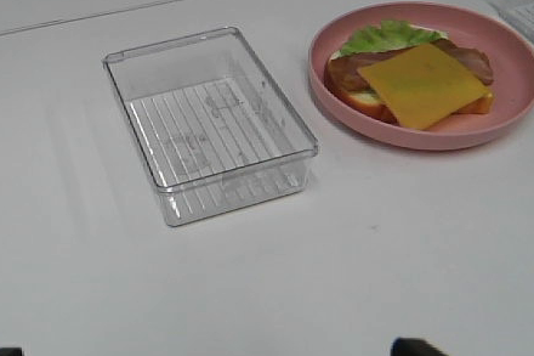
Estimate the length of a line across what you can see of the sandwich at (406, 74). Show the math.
Real size ≈ 15.0 cm
Opposite edges: (333, 53), (493, 100)
Size in the image = sqrt((493 - 333)^2 + (100 - 53)^2) = 167 px
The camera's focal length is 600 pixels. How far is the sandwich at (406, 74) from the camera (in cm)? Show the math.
Distance = focal length * real size / size in the image = 600 * 15.0 / 167 = 53.9 cm
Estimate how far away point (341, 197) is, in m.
0.492
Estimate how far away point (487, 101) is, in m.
0.539
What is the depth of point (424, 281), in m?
0.434
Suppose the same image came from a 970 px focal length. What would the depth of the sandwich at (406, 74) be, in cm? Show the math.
Distance = focal length * real size / size in the image = 970 * 15.0 / 167 = 87.1 cm
